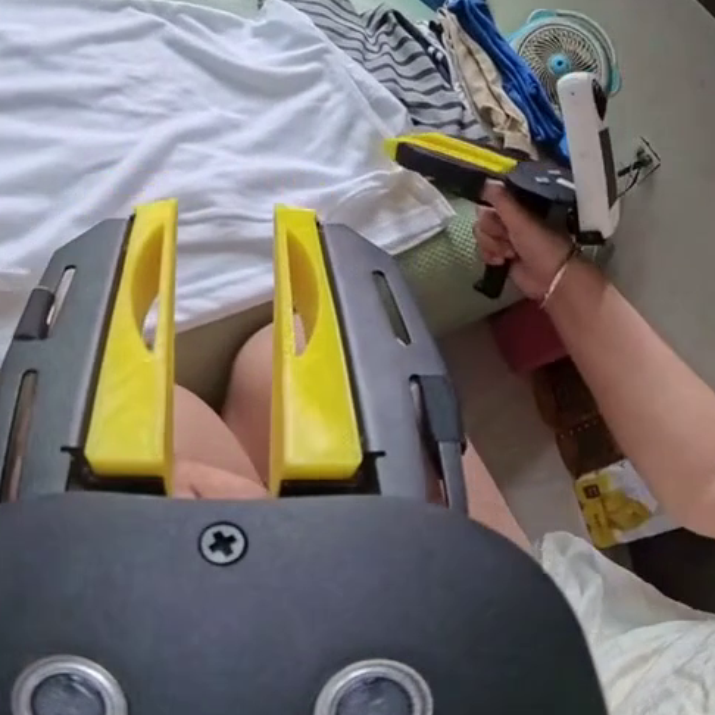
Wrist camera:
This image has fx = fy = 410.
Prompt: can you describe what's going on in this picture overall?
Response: someone is sitting with bare legs showing, holding a black and yellow hand-held gripper out to the right, while another gripper's yellow jaws fill the front of the view. a white piece of clothing is spread out on a pale green surface, with a pile of other clothes behind it. there's also a small fan at the back and some stuff down below on the right.

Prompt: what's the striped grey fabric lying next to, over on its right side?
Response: it's next to some beige and blue fabric.

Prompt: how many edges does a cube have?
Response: twelve edges

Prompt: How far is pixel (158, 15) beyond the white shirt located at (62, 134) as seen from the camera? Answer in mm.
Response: 95 millimeters

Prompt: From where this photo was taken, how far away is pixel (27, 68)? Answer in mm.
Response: 208 millimeters

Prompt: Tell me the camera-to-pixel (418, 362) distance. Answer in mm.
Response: 89 millimeters

